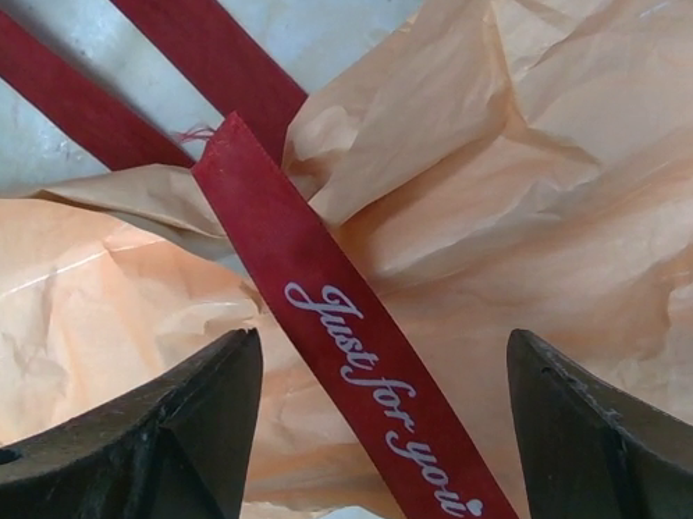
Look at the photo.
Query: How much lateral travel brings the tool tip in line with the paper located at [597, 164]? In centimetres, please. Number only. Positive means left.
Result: -4.9
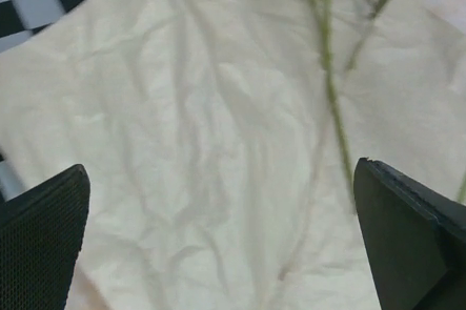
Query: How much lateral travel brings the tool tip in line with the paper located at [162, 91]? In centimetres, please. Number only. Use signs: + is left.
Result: +5.8
